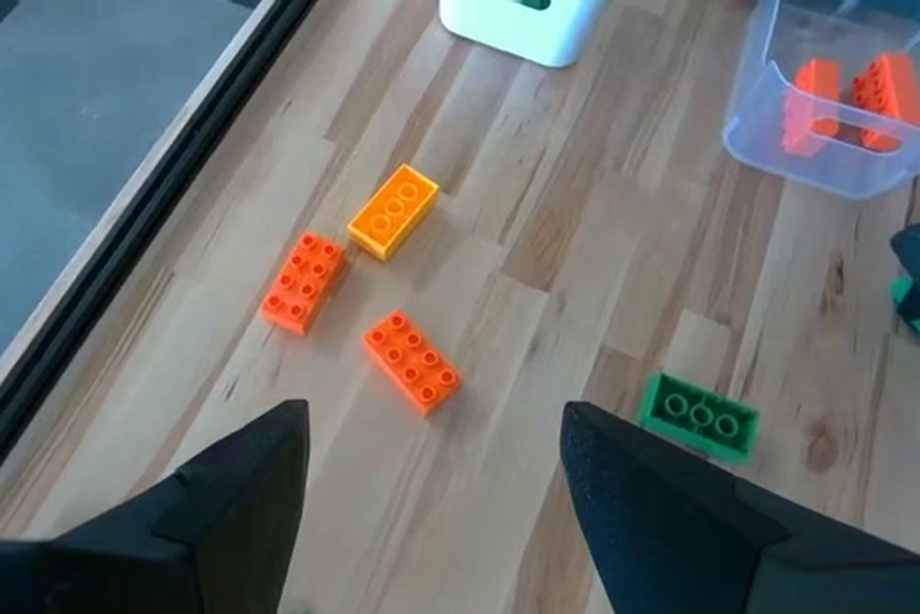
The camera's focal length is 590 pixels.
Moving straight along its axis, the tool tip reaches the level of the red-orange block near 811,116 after 31.3 cm.
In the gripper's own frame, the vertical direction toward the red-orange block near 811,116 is up.
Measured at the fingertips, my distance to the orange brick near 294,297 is 28.9 cm.
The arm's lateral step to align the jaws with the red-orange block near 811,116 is 26.7 cm right.
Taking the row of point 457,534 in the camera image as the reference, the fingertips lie above it.
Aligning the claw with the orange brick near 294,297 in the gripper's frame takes 7.6 cm left and 5.7 cm down.
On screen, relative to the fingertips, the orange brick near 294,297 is higher.
